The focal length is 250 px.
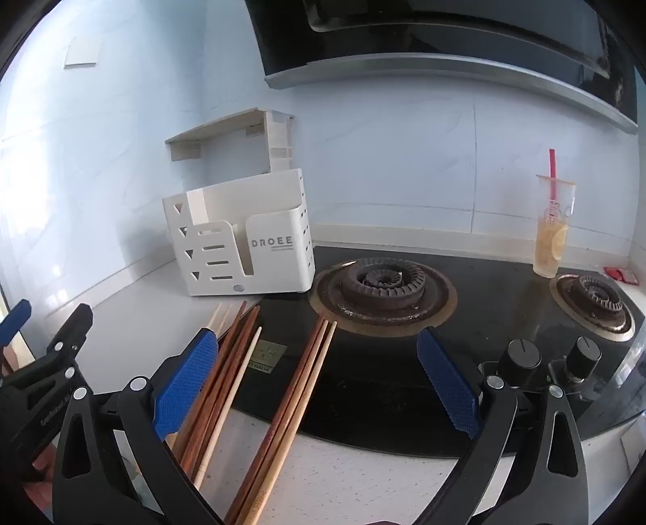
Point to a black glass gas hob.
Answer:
(403,383)

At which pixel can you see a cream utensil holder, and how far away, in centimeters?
(242, 250), 33.1 centimeters

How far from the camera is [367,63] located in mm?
330

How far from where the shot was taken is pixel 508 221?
422 millimetres

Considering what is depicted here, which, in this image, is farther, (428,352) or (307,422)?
(307,422)

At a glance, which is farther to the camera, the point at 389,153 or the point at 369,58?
the point at 389,153

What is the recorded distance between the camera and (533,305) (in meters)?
0.254

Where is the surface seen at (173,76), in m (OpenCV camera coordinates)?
(-0.389, -0.489, 0.415)

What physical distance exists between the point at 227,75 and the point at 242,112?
0.272 meters

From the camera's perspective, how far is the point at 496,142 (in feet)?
1.207

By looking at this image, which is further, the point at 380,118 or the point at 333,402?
the point at 380,118

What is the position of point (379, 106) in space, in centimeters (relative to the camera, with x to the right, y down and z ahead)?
(11.6, -32.3, 42.5)

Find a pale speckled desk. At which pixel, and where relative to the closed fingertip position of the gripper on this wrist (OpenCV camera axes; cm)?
[363, 476], offset (2.7, 11.1, -0.5)

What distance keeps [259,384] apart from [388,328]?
5.82 inches

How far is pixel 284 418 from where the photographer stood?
0.534ft

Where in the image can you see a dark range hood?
(444, 36)

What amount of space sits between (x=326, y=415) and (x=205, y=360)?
4.86 inches

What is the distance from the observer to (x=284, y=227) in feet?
0.995

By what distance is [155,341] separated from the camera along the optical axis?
0.265 meters

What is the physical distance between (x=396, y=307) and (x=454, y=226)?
29.8cm

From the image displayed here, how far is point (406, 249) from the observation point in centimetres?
50.7
